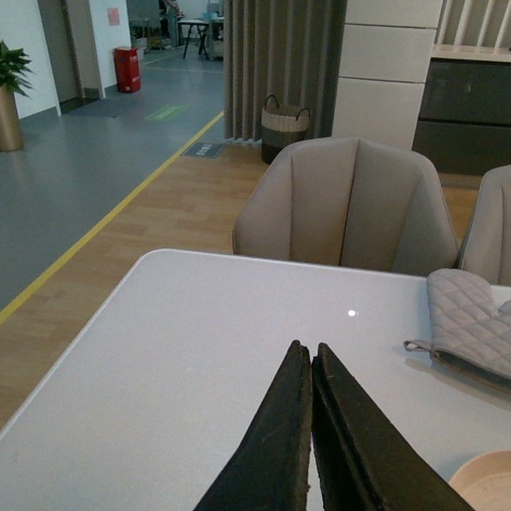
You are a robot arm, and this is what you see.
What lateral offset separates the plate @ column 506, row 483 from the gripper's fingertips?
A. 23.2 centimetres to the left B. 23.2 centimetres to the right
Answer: B.
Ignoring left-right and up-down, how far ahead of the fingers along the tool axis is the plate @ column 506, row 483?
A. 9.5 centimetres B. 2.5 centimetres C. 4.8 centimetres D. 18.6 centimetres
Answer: D.
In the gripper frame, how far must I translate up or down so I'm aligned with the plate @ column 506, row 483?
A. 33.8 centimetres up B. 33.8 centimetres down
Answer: B.
